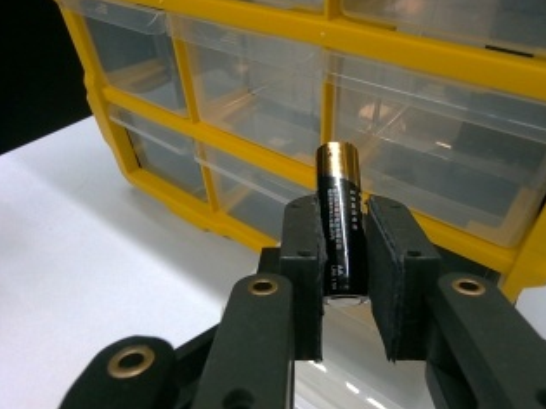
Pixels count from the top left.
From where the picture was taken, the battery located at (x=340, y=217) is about 11.9 cm away.
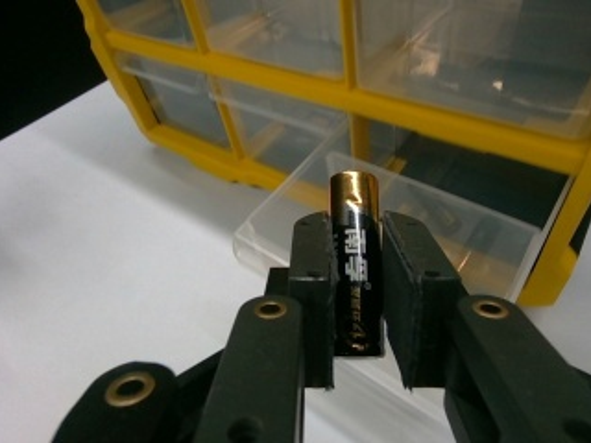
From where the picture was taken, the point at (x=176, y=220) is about 35.2 cm away.
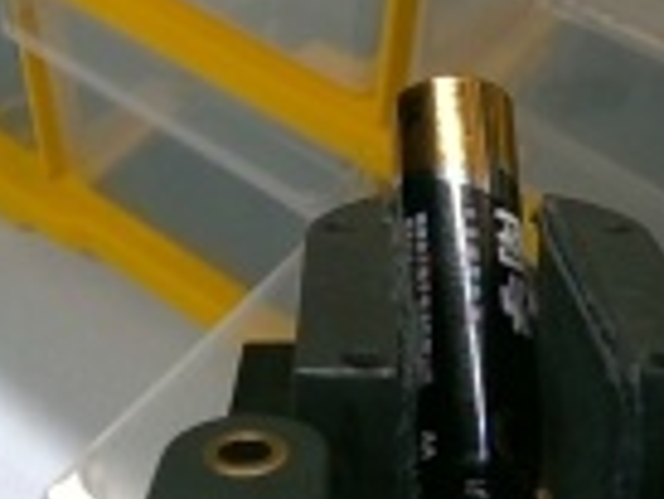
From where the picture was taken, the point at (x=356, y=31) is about 22.3 cm away.
